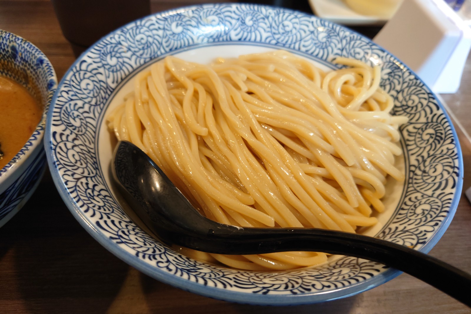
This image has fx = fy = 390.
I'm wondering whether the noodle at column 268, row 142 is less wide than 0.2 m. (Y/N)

Y

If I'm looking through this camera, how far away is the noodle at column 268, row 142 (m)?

0.249 m

